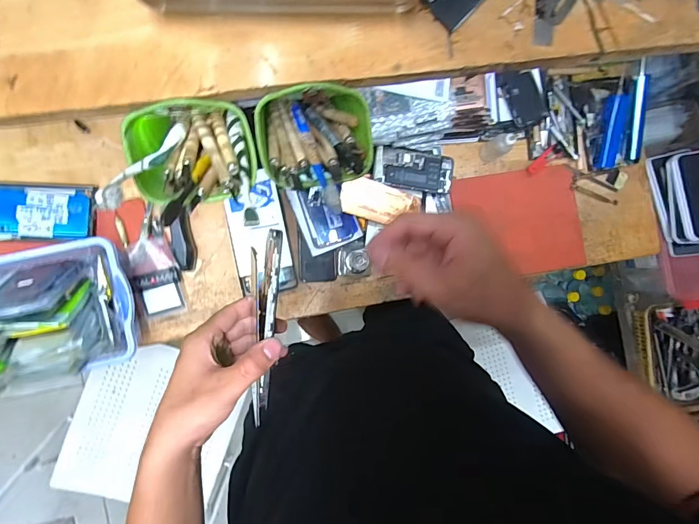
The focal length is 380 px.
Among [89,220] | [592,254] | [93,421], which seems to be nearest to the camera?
[89,220]

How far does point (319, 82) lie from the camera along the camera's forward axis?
1.036ft

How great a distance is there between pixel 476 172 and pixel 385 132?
0.231m

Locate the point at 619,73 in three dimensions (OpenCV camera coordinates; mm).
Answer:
(509, -355, 715)

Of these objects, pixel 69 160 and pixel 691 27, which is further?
pixel 69 160

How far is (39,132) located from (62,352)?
1.233 ft

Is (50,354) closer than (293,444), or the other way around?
(293,444)

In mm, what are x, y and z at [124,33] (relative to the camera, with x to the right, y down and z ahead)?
(-177, -180, 298)

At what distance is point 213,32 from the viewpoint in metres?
0.306

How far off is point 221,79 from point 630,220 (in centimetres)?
81.4

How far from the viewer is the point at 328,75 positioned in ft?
1.032

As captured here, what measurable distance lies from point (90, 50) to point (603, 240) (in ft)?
2.793

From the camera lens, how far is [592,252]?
2.475 ft

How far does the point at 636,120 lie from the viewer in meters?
0.715

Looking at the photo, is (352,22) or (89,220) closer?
(352,22)

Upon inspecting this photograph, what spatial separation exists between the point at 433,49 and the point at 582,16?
0.140 meters

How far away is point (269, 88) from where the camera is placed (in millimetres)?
314

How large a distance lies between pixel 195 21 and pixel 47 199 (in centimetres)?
51.4

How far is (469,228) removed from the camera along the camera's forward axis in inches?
11.07

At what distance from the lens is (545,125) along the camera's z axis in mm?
723

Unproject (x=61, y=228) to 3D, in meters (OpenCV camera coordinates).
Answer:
(-0.485, -0.057, 0.638)

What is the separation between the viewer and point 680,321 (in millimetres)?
918

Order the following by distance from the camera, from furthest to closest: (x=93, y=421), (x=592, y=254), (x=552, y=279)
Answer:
(x=552, y=279) > (x=93, y=421) > (x=592, y=254)
